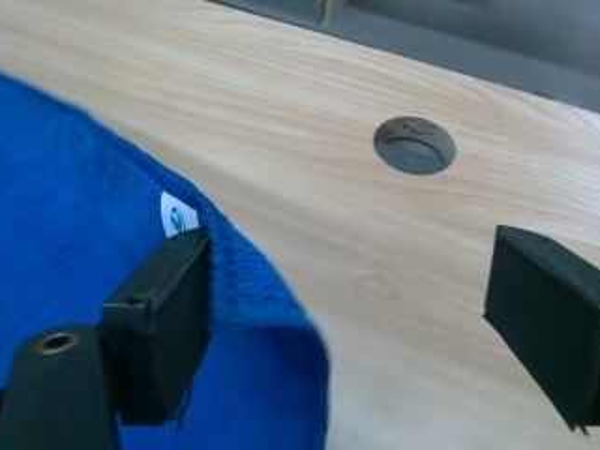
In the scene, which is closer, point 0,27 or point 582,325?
point 582,325

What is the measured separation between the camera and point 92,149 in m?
0.222

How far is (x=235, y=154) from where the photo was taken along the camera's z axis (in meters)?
0.238

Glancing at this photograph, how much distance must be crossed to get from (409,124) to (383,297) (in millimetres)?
122

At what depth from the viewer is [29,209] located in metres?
0.214

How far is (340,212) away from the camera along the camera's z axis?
0.702 feet

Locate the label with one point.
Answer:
(177, 216)

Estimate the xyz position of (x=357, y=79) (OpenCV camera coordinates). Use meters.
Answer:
(0.040, -0.100, 0.279)

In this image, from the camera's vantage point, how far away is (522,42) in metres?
1.336

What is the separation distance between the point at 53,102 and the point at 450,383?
0.850 feet

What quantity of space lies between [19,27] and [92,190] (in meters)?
0.192

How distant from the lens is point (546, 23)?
1.404 m

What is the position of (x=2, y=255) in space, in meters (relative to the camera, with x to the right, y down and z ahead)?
(-0.140, 0.015, 0.198)

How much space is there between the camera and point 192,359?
0.272 feet

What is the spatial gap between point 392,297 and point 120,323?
0.463 feet

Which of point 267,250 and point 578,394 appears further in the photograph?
point 267,250

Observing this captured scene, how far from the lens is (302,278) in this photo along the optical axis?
0.192m

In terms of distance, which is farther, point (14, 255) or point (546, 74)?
point (546, 74)
